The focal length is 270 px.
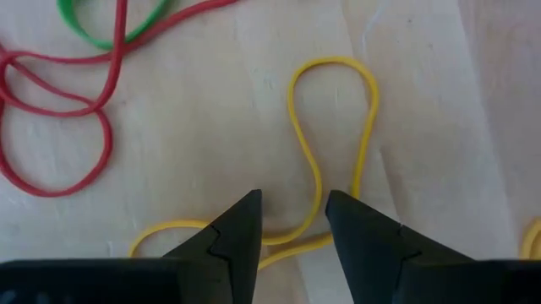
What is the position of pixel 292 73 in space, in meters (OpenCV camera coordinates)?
(0.007, -0.027, 0.091)

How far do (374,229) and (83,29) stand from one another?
0.349 feet

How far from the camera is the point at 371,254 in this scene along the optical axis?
7.2 cm

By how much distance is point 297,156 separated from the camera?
0.09 metres

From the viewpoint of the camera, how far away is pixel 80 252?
91 mm

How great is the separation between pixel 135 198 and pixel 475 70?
0.409 feet

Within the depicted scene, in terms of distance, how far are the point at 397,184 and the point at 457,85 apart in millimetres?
40

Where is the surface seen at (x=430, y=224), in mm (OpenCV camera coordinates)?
(57, 25, 98)

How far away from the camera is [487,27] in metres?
0.09

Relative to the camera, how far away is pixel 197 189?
0.302ft

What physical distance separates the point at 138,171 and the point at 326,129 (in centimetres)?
6.5

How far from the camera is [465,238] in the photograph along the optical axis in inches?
3.91

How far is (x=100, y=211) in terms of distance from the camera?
91 millimetres

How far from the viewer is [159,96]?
0.09 metres

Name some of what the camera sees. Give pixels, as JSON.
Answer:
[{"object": "yellow rubber band", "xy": [332, 127]}]
